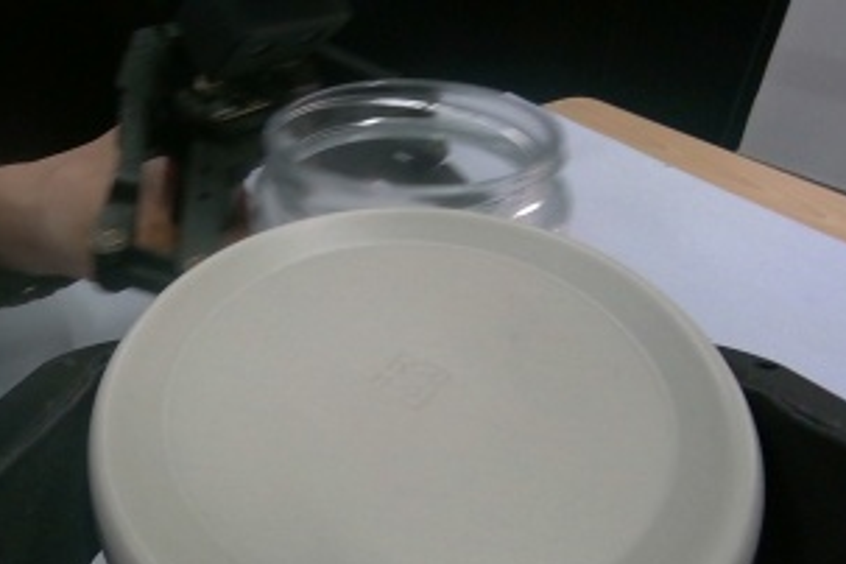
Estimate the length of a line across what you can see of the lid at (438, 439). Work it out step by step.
True size: about 7.5 cm
Edge pixels: (90, 439), (755, 439)
Size in the image = 755 - 90 = 665 px
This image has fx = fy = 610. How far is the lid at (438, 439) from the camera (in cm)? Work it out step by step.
Depth = focal length * true size / size in the image = 610 * 7.5 / 665 = 6.9 cm
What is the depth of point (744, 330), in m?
0.322
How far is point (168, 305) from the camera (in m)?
0.084
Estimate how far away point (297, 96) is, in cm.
19.3
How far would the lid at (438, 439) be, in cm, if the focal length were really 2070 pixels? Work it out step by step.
Depth = focal length * true size / size in the image = 2070 * 7.5 / 665 = 23.3 cm
